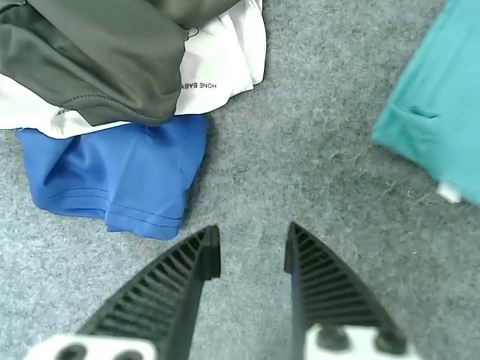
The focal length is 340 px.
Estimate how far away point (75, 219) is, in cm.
27.3
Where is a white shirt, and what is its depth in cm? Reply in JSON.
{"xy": [226, 67], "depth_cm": 24.9}
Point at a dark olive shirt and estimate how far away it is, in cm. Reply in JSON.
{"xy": [90, 60], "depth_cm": 20.6}
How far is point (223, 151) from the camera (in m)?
0.27
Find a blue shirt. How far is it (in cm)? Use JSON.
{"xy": [120, 180], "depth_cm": 23.3}
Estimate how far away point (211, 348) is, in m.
0.25
